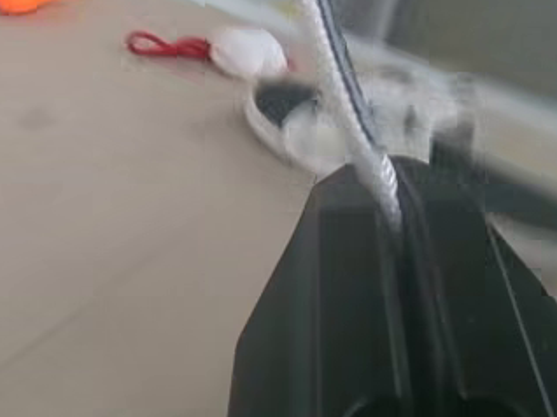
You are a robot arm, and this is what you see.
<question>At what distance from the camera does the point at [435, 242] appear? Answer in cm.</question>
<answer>Around 6.8 centimetres</answer>
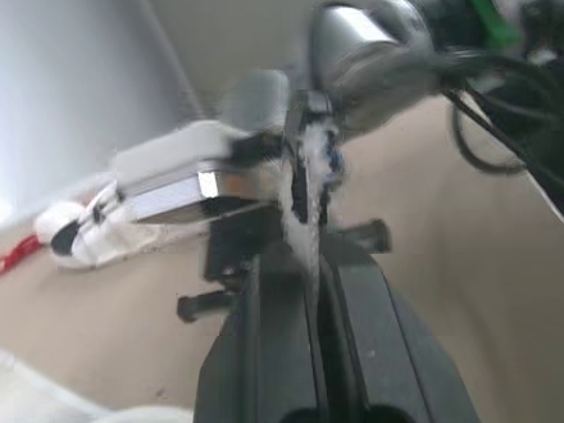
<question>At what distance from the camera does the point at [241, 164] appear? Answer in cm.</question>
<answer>Around 17.6 centimetres</answer>
